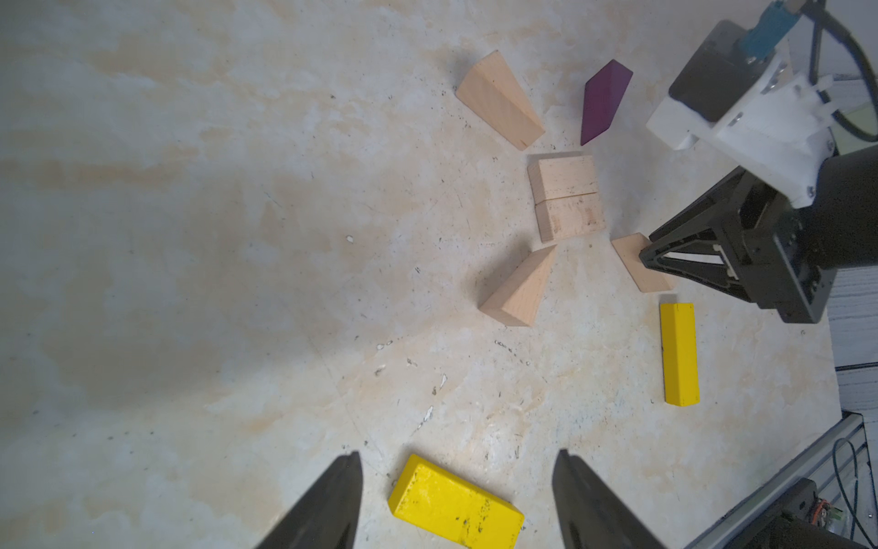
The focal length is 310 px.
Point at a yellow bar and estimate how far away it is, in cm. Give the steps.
Position in the image: (678, 313)
Edges: (662, 355), (696, 353)
Size in pixels = √((696 − 662)² + (355 − 353)²) = 34 px
Actual size ≈ 3.0 cm
Depth = focal length × actual size ÷ size in pixels = 310 × 3.0 ÷ 34 = 27.4 cm
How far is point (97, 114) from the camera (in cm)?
14.1
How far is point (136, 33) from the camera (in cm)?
14.9
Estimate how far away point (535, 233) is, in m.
0.241
